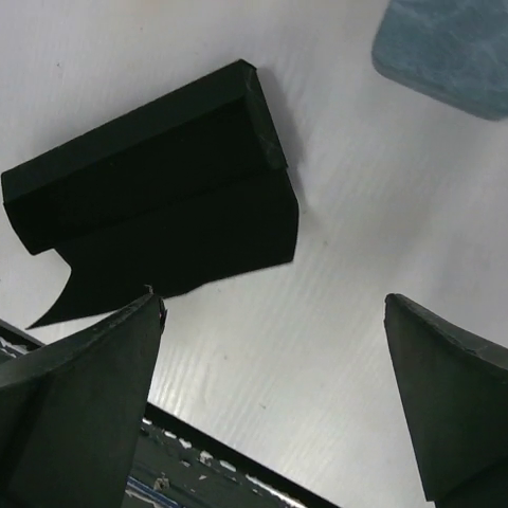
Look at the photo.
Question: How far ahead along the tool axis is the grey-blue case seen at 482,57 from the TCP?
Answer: Approximately 7.2 centimeters

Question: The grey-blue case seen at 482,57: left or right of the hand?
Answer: Right

